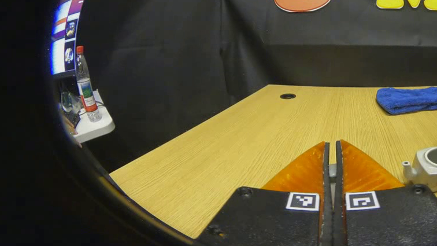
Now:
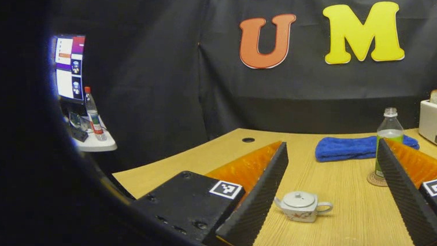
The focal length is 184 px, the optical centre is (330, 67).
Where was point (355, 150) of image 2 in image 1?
[427, 99]
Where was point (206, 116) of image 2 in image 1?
[228, 73]
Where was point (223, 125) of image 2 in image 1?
[248, 82]
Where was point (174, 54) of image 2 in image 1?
[193, 2]
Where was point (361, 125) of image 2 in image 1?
[412, 76]
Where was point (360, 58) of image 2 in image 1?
[414, 4]
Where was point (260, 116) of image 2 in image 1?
[298, 67]
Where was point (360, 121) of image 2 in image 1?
[412, 72]
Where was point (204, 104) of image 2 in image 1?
[226, 59]
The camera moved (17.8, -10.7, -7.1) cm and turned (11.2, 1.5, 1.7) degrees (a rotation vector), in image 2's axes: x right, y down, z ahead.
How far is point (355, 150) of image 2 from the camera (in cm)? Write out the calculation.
Same point in image 1: (427, 99)
Lens distortion: too large to triangulate
Depth ≈ 49.2 cm
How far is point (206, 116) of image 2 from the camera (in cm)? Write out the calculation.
Same point in image 1: (228, 73)
Lens distortion: too large to triangulate
Depth ≈ 80.6 cm
